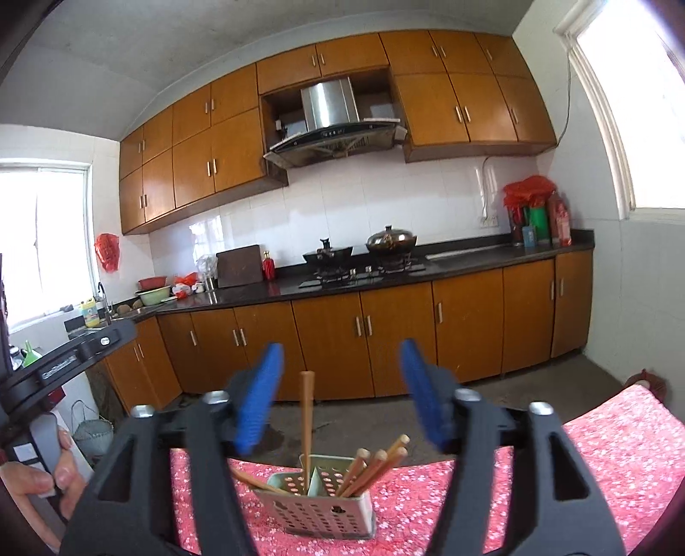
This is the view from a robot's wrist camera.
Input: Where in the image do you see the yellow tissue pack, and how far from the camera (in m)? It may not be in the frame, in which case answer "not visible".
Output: not visible
Input: Tell me how far it is between the spot at <457, 312> and the spot at <516, 442>.
Output: 1.36 m
Input: The spot at <481, 252> or the spot at <231, 283>: which one is farther away from the camera?
Output: The spot at <231, 283>
